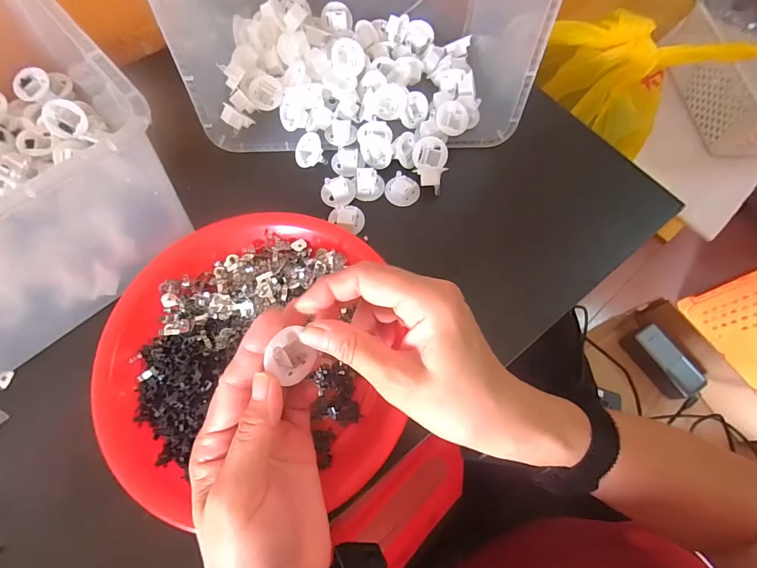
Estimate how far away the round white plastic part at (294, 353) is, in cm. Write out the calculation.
Edges: (303, 327), (263, 367)
True size: about 3.2 cm
Apparent size = sqrt((303 - 263)^2 + (367 - 327)^2) = 57 px
Focal length: about 370 px
Depth = focal length * true size / apparent size = 370 * 3.2 / 57 = 20.8 cm
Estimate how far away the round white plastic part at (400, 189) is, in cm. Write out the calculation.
Edges: (387, 181), (416, 201)
True size: about 3.3 cm
Apparent size = sqrt((416 - 387)^2 + (201 - 181)^2) = 35 px
Depth = focal length * true size / apparent size = 370 * 3.3 / 35 = 34.9 cm
